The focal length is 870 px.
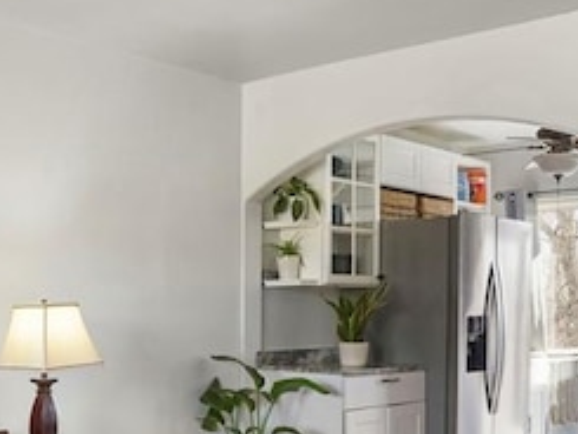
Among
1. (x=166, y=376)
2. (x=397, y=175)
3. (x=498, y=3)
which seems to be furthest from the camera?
(x=397, y=175)

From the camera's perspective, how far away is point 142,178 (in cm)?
433

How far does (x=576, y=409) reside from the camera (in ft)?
20.9

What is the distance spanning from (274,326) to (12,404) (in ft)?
5.85

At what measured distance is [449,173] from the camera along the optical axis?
608 cm

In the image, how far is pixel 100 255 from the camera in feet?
13.4

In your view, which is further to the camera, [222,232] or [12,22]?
[222,232]

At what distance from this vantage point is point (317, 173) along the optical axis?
496cm

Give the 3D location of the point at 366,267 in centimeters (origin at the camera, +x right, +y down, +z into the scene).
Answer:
(47, 32, 531)

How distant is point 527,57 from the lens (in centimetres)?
381

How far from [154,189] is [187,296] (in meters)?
0.58

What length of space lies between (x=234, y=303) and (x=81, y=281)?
1.03 metres

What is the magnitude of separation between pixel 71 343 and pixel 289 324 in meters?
2.01

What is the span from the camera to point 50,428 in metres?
3.30

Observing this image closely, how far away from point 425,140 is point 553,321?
1718 mm

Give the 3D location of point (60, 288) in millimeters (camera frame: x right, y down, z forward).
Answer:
(-1041, 330, 3901)

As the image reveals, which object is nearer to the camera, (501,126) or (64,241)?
(64,241)

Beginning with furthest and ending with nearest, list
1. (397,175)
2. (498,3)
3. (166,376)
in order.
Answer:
1. (397,175)
2. (166,376)
3. (498,3)

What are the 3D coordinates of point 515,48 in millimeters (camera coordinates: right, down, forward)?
(959, -705, 3853)

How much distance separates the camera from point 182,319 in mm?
4461

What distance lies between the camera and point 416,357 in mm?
5081

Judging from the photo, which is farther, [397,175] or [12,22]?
[397,175]

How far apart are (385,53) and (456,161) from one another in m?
2.04
